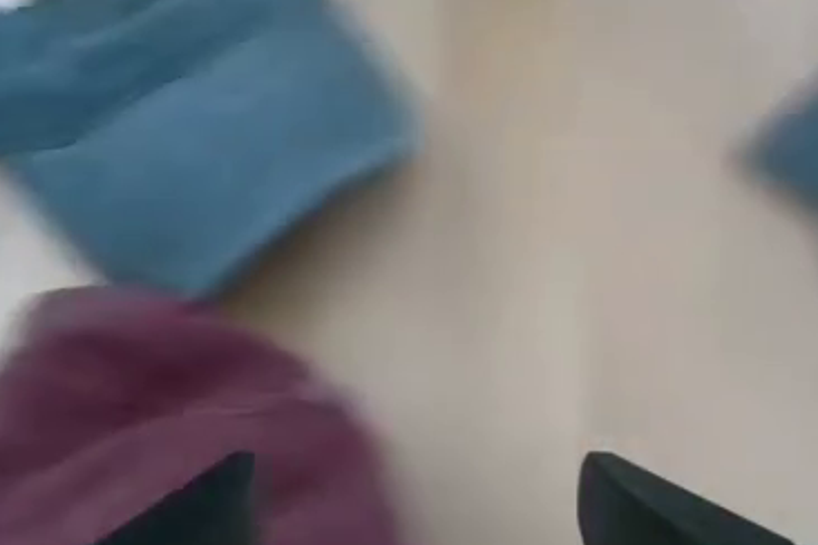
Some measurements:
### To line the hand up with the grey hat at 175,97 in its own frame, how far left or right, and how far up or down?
The gripper should go 7.8 cm left and 5.7 cm up.

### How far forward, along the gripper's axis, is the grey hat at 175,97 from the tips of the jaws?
That'd be 17.9 cm.

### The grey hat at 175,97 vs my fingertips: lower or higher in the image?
In the image, the grey hat at 175,97 appears higher than the fingertips.

